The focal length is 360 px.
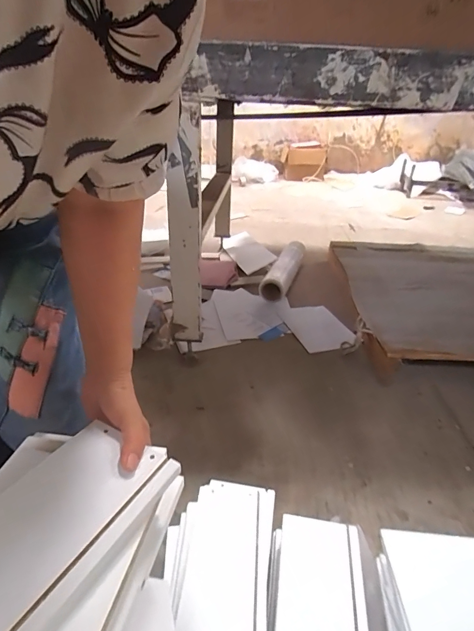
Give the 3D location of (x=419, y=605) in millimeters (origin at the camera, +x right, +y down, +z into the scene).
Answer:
(287, 456, 572)

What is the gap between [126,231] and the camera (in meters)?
0.364

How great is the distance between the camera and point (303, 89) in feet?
2.503

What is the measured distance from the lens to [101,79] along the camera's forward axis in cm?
18.3

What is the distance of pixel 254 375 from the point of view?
109.7 centimetres

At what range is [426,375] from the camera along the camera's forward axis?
3.741 feet

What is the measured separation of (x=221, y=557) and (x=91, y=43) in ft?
1.994

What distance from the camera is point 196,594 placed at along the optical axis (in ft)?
1.619

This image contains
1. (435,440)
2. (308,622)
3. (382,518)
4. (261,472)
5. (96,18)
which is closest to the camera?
(96,18)

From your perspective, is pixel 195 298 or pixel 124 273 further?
pixel 195 298

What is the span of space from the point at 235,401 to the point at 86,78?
36.03 inches

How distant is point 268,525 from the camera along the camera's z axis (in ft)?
1.916

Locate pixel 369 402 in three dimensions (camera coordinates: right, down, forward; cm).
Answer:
(36.5, 24.0, 100.4)

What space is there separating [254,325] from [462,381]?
2.280 ft

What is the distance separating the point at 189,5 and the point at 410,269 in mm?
1674

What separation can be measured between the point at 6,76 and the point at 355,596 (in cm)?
65.2

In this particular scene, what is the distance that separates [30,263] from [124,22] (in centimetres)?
31.9

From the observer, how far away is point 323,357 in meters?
1.202

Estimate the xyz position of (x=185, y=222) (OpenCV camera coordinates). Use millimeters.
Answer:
(-130, -234, 919)

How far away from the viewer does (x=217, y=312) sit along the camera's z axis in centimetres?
140.8

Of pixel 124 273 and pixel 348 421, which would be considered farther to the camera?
pixel 348 421

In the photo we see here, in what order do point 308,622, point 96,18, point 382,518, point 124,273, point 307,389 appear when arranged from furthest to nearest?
point 307,389
point 382,518
point 308,622
point 124,273
point 96,18

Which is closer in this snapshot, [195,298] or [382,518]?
[382,518]
